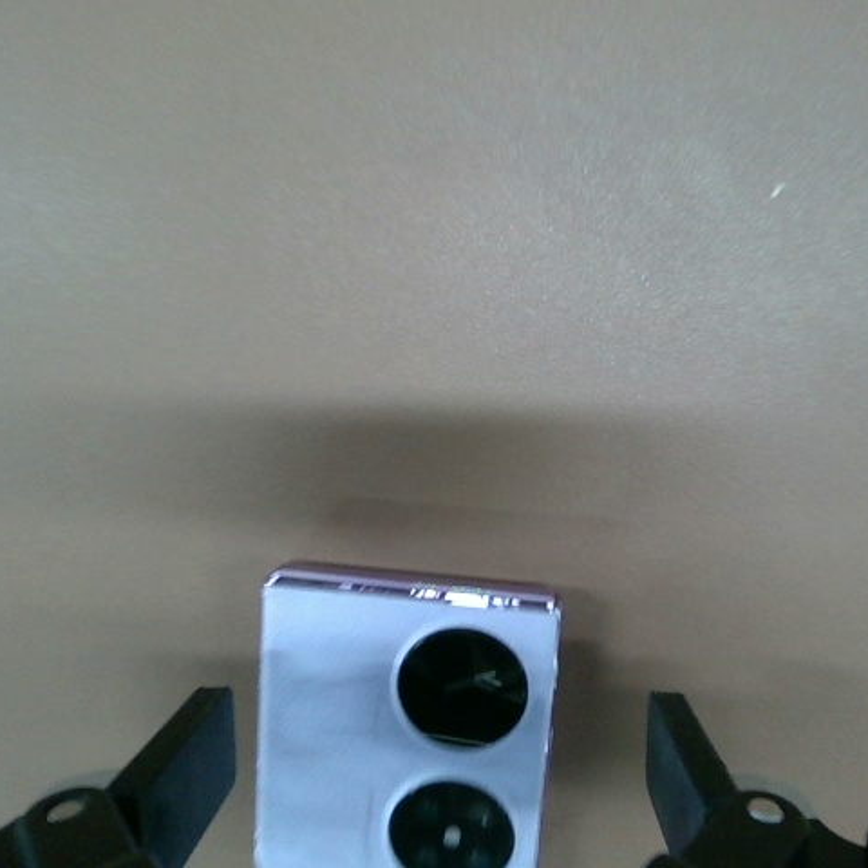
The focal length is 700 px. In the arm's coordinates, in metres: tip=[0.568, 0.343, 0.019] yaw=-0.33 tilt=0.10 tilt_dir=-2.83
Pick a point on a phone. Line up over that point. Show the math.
Phone: at (405, 682)
Going straight down, the gripper lands at: (446, 692)
Offset right in the picture ≈ -0.010 m
Offset up in the picture ≈ 0.003 m
Picture right, in the arm's axes = (cos(yaw), sin(yaw)) = (cos(-0.33), sin(-0.33)) = (0.946, -0.324)
Picture up, in the arm's axes = (-sin(yaw), cos(yaw)) = (0.324, 0.946)
Move = offset right · picture right + offset up · picture up = -0.010 · (0.946, -0.324) + 0.003 · (0.324, 0.946) = (-0.008, 0.006) m
Target = tip + move = (0.568, 0.343) + (-0.008, 0.006) = (0.560, 0.349) m
Length of the move = √((-0.008)² + 0.006²) = 0.010 m
Lined up already (within 0.02 m)? 0.010 < 0.02, so yes
